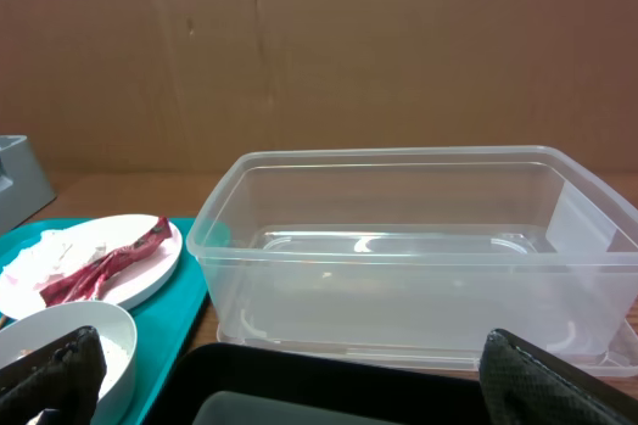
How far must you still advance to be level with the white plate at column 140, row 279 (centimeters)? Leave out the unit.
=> 26.5
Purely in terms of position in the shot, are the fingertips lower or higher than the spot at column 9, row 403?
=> higher
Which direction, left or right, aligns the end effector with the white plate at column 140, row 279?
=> left
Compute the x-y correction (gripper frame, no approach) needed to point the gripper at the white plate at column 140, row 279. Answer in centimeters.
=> 15.6 to the left and 16.9 down
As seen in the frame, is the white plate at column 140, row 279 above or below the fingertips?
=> above
